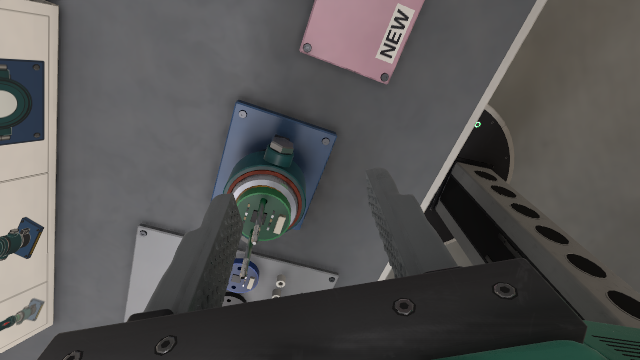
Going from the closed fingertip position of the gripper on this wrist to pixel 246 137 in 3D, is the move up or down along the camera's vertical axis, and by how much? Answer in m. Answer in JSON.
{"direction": "up", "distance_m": 0.054}

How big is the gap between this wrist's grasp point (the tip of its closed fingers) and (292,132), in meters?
0.196

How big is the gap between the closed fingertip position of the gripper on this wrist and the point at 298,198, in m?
0.143

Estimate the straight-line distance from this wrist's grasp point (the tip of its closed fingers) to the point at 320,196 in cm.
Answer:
23.6

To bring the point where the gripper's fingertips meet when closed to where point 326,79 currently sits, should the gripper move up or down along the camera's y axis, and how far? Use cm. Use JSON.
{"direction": "up", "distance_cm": 11.1}

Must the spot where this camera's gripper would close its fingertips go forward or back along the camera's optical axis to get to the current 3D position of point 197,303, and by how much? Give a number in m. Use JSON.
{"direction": "back", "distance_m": 0.061}

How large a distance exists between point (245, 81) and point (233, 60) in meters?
0.022

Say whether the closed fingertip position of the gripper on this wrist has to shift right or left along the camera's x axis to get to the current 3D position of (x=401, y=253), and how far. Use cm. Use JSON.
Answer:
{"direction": "right", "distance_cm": 3.4}

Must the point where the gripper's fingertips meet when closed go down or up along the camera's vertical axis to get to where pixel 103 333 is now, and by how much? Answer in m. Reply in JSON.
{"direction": "down", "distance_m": 0.026}

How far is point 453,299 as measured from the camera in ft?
0.224

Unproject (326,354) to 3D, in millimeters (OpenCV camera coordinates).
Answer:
(1, 32, 62)

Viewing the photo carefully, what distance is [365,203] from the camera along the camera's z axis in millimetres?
408

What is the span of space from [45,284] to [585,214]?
186.9cm

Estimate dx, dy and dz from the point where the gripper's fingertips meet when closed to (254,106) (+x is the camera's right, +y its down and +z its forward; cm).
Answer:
(-5.8, -8.4, 17.6)

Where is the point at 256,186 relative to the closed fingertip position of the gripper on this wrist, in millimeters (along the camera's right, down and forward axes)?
(-47, -3, 125)

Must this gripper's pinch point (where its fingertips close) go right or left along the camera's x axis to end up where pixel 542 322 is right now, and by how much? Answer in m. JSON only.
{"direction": "right", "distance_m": 0.049}

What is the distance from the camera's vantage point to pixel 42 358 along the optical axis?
0.072 m

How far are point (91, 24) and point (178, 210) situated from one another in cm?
20.7

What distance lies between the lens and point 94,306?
463mm

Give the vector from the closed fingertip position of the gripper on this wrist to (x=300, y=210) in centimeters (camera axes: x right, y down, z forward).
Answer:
(-1.0, 1.9, 14.9)
